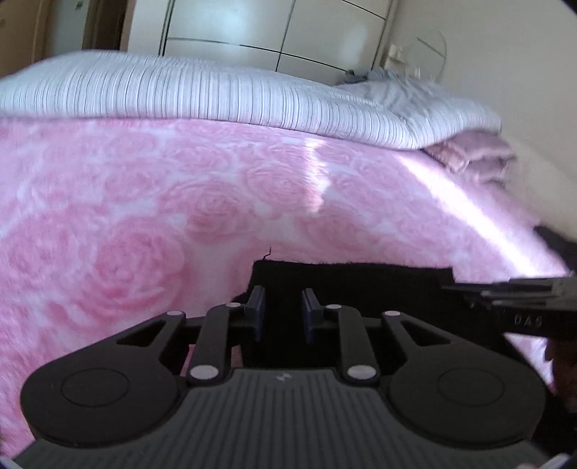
- camera range to the point at [119, 272]: 7.2 inches
- pink rose-pattern bedspread position in the image: [144, 217]
- distance from camera to the point at [281, 225]: 11.7 inches
